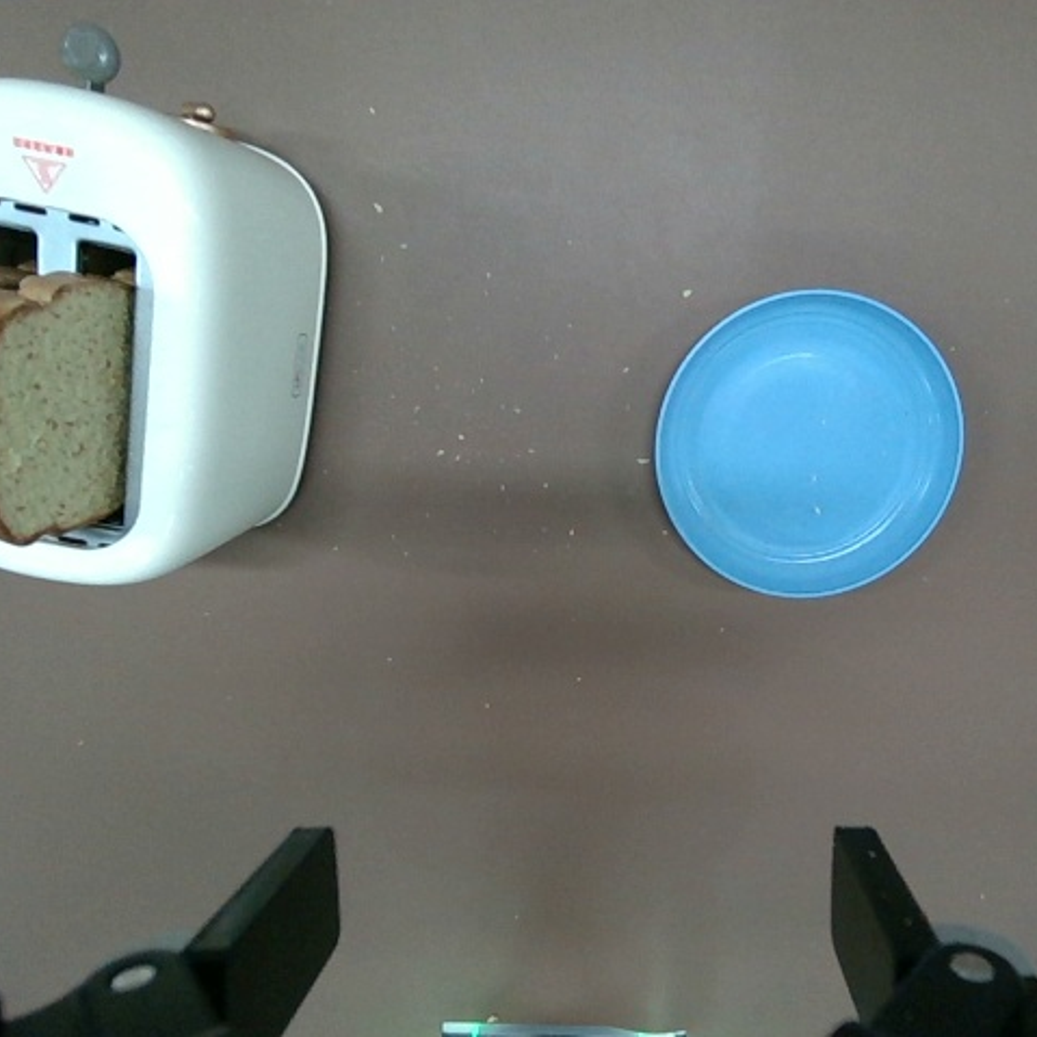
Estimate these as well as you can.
the blue plate width (real) (mm): 200
distance from the white toaster near (x=226, y=323) to the blue plate near (x=808, y=442) (mm): 345
closer to viewer the white toaster vs the blue plate: white toaster
